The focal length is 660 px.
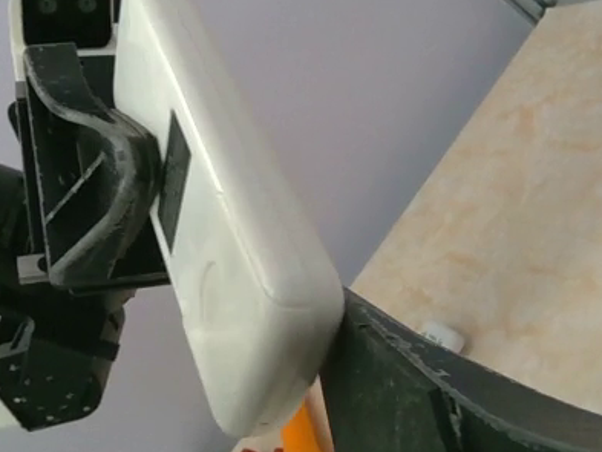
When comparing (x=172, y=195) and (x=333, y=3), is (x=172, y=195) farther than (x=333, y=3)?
No

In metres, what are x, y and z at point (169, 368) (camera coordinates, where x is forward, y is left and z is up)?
(0.838, 0.169, -0.182)

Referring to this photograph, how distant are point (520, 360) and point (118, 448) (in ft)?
1.70

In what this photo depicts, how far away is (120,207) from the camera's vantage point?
180mm

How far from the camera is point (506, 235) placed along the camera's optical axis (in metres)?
0.67

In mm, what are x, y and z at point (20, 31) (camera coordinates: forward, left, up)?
(273, 123, 86)

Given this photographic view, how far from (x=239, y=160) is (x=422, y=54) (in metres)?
0.78

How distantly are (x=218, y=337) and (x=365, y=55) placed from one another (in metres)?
0.75

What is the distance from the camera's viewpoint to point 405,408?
0.10 m

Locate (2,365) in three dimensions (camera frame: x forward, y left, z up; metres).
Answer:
(0.335, 0.160, -0.076)

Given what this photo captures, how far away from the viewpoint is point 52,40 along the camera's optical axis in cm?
28.0

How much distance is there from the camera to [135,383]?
32.56 inches

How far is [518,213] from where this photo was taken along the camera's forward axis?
0.67 meters

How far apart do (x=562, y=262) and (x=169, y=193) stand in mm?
492

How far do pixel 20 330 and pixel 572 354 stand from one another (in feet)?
1.30

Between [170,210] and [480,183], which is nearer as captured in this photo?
[170,210]

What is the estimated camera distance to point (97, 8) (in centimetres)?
28.4

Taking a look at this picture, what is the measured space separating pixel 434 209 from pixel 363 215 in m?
0.12

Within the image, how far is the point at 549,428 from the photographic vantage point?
0.261 feet

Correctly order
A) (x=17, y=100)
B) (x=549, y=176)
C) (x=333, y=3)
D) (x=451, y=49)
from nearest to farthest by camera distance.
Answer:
(x=17, y=100) < (x=549, y=176) < (x=333, y=3) < (x=451, y=49)

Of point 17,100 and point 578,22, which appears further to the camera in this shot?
point 578,22

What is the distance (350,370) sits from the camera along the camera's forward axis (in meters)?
0.13

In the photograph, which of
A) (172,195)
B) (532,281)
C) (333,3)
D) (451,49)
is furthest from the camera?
(451,49)
